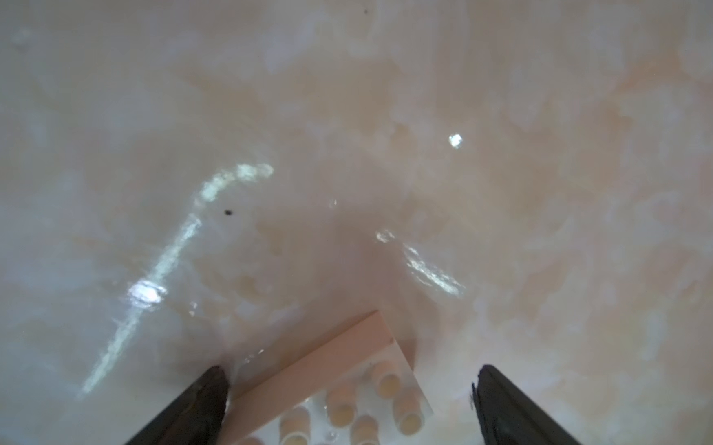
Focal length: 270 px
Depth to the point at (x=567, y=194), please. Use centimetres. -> 10.9
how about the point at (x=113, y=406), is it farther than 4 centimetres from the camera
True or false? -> true
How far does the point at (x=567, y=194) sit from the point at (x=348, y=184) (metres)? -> 0.088
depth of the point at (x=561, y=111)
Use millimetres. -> 102
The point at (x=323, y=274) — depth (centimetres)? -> 9.7
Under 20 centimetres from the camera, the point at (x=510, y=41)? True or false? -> true
